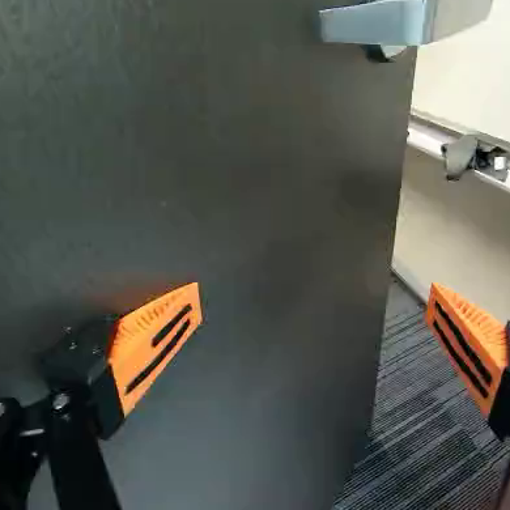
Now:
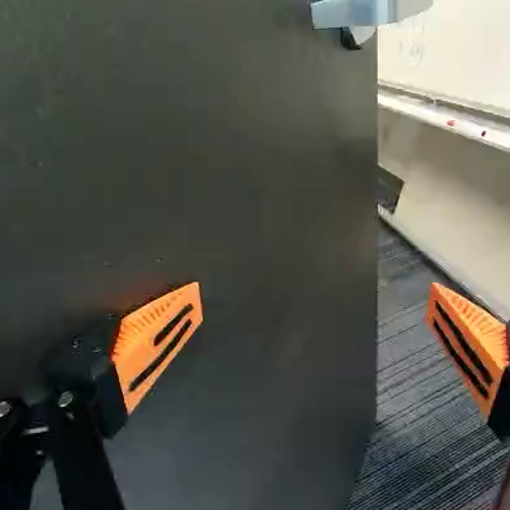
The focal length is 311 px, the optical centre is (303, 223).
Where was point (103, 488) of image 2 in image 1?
on the gripper
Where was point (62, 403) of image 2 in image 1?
on the gripper
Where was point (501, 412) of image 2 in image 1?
on the gripper
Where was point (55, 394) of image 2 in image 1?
on the gripper
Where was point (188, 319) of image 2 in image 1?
on the gripper
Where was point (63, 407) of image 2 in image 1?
on the gripper
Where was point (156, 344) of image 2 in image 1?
on the gripper
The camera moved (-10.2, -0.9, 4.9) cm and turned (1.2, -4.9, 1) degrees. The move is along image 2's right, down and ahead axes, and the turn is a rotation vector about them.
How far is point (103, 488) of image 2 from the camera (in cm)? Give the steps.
Same point in image 1: it moves with the camera, so can't triangulate
Depth by eye: about 8.1 cm
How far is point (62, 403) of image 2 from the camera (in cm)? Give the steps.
Same point in image 1: it moves with the camera, so can't triangulate
Depth by eye: about 10.1 cm
